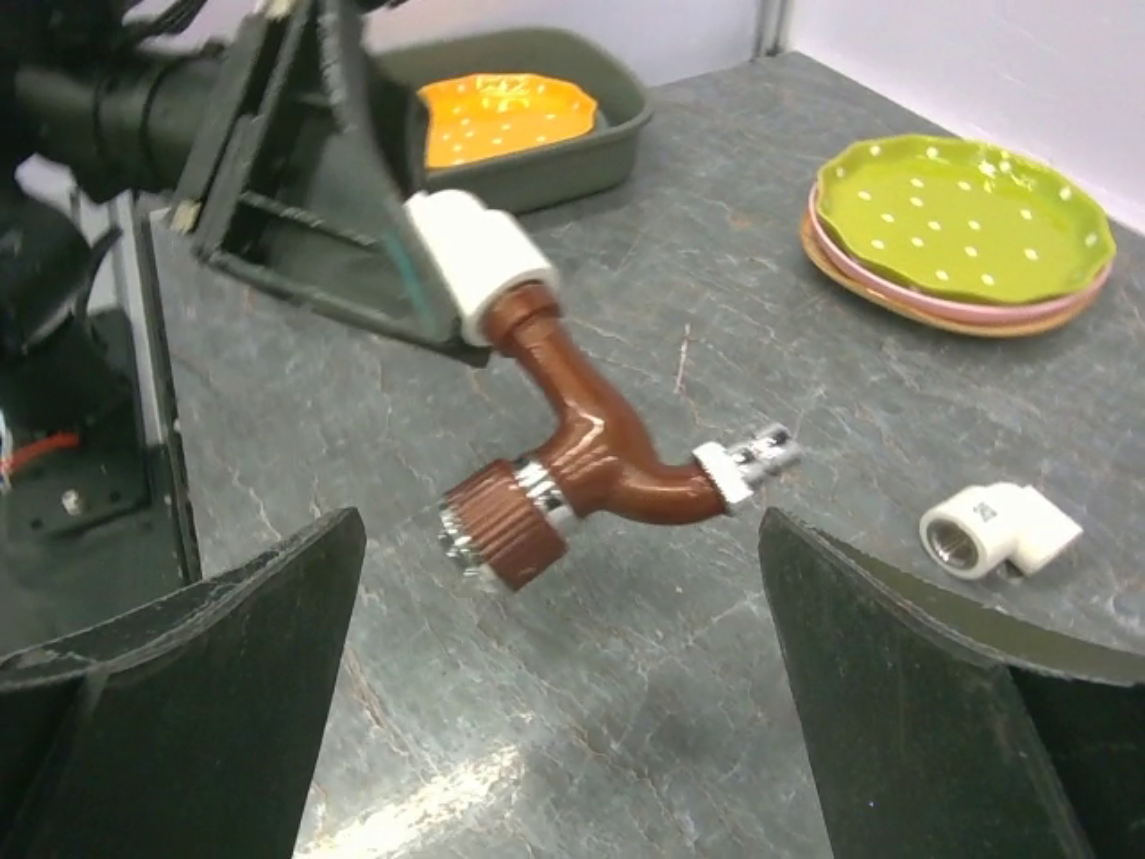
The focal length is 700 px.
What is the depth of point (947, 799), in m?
0.077
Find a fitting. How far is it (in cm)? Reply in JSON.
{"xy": [988, 527], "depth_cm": 32.6}
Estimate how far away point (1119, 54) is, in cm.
53.5
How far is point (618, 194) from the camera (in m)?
0.598
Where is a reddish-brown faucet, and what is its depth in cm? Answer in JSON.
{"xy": [507, 518], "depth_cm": 19.7}
